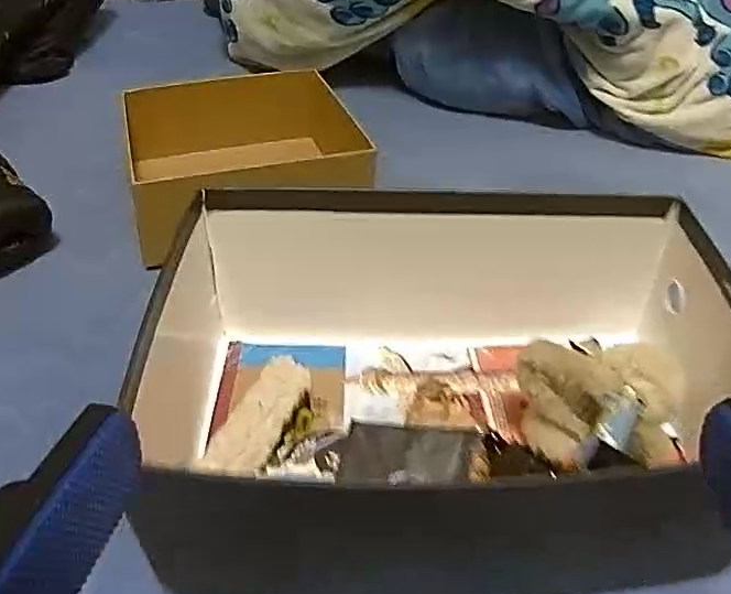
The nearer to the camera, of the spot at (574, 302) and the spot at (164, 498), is the spot at (164, 498).
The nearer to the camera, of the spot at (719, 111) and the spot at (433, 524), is the spot at (433, 524).
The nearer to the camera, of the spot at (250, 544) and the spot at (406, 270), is the spot at (250, 544).
